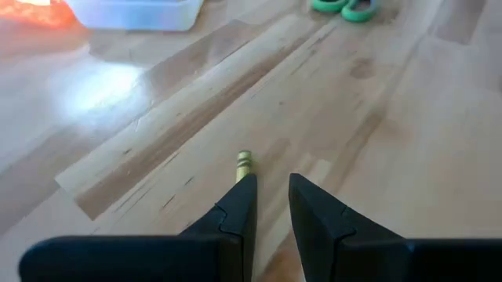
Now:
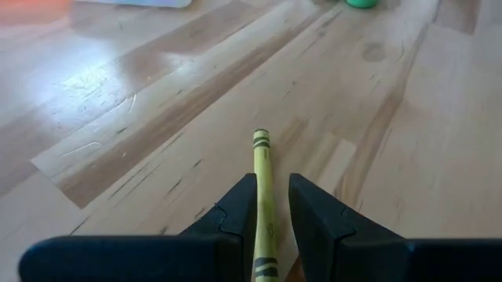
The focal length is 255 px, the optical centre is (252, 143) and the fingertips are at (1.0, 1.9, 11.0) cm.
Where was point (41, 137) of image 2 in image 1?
[63, 157]
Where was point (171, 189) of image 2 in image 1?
[165, 204]
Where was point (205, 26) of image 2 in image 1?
[206, 48]
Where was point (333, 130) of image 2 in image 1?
[312, 150]
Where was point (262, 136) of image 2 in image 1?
[245, 157]
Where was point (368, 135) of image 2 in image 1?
[344, 154]
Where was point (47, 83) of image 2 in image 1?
[69, 108]
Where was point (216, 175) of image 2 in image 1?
[204, 192]
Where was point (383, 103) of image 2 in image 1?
[363, 122]
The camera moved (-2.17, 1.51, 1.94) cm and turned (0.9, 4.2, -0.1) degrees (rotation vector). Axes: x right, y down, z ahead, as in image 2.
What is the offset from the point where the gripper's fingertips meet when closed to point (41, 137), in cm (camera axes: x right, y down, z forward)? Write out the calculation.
In image 1: (63, 157)
Lens distortion: small
Without the rotation = (63, 157) rotated by (-0.9, -4.2, 0.1) degrees = (32, 162)
Shift in y = 162 - 137 = 25 px
Pixels from centre = 162 - 143 = 19 px
Depth = (focal length × move down - pixels from centre × move ahead) / shift = (255 × 1.51 - 19 × 1.94) / 25 = (385.05 - 36.86) / 25 = 348.19 / 25 = 13.9 cm
Right of the camera ≈ -11.7 cm
Down from the camera ≈ -0.3 cm
From the fingertips = (right, down, depth) - fingertips = (-11.7, -0.3, 13.9) - (1.0, 1.9, 11.0) = (-12.7, -2.2, 2.9) cm
Would closing now pinch that exact spot? no
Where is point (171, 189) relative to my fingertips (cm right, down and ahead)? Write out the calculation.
In image 1: (165, 204)
Lens distortion: small
Without the rotation = (165, 204) rotated by (-0.9, -4.2, 0.1) degrees = (143, 210)
Shift in x = 143 - 171 = -28 px
Pixels from centre = 143 - 252 = -109 px
Depth = (focal length × move right - pixels from centre × move ahead) / shift = (255 × (-2.17) - (-109) × 1.94) / (-28) = (-553.35 - (-211.46)) / (-28) = -341.89 / (-28) = 12.2 cm
Right of the camera = (x - centre x) × depth / focal length = (171 - 252) × 12.2 / 255 = -3.9 cm
Down from the camera = (y - centre y) × depth / focal length = (189 - 143) × 12.2 / 255 = 2.2 cm
From the fingertips = (right, down, depth) - fingertips = (-3.9, 2.2, 12.2) - (1.0, 1.9, 11.0) = (-4.9, 0.3, 1.2) cm
Would closing now pinch that exact spot? maybe
